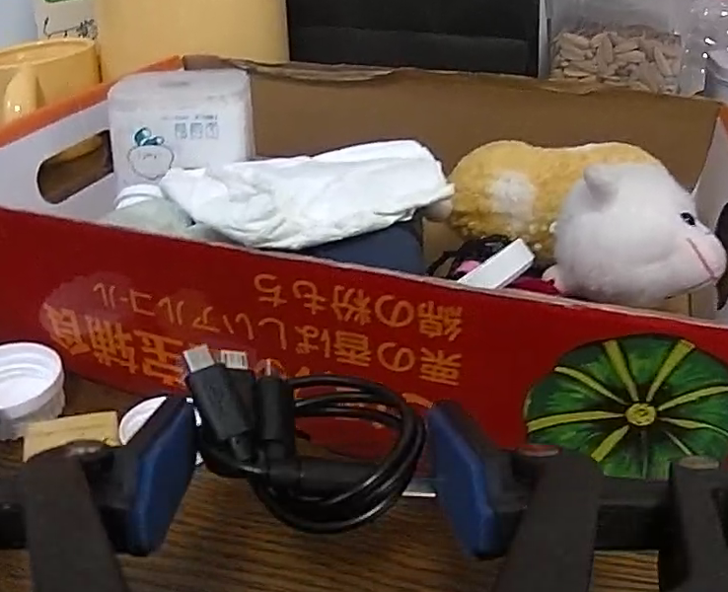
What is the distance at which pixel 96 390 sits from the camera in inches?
10.12

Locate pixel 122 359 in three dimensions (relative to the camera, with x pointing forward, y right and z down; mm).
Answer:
(245, -83, 23)

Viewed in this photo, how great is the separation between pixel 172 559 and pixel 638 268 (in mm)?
171

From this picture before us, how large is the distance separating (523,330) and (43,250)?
0.158 metres

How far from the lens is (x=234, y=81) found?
1.044 feet

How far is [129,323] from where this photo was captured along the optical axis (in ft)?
0.766

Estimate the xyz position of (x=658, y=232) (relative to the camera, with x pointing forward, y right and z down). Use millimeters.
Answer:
(233, 100, -20)

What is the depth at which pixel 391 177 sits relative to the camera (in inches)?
11.34

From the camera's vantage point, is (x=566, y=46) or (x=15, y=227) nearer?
(x=15, y=227)

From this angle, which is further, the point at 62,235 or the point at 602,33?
the point at 602,33

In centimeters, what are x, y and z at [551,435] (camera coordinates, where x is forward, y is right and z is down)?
(19.4, 5.1, 3.8)

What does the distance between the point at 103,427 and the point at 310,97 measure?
0.259 meters

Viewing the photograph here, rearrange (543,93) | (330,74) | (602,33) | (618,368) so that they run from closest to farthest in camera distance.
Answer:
1. (618,368)
2. (543,93)
3. (330,74)
4. (602,33)

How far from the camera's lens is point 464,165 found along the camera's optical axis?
0.323 meters

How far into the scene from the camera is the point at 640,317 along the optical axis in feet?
0.549

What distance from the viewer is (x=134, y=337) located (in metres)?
0.236

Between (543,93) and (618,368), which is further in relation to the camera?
(543,93)

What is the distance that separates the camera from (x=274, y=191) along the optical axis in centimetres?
26.4

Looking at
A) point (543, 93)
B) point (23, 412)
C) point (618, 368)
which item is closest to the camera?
point (618, 368)

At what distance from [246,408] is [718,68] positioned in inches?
18.77

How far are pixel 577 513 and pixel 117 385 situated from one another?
20.8cm

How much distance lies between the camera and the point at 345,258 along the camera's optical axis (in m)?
0.256

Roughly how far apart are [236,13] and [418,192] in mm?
254
